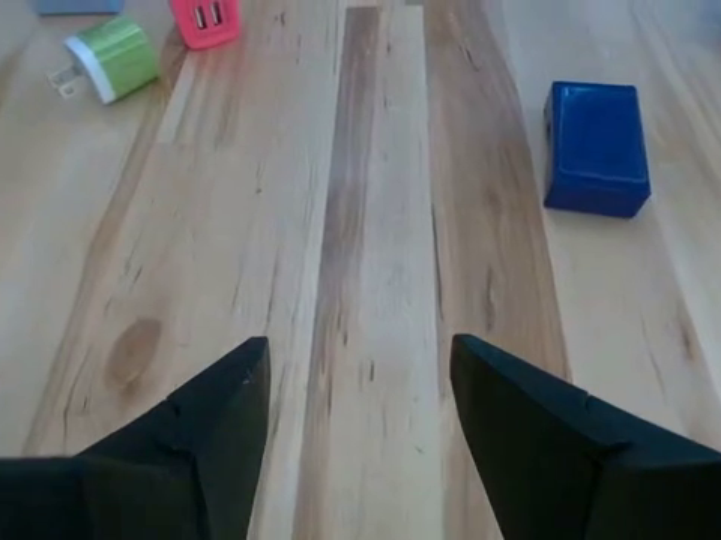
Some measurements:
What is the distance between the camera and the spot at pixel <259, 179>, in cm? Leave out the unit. 21.6
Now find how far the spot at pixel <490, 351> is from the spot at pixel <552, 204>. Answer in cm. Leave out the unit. 12.4
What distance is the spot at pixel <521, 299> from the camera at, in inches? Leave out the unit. 7.2
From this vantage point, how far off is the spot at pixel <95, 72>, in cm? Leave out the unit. 22.8
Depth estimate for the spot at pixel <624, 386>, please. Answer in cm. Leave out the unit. 16.4
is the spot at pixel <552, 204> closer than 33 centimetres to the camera yes
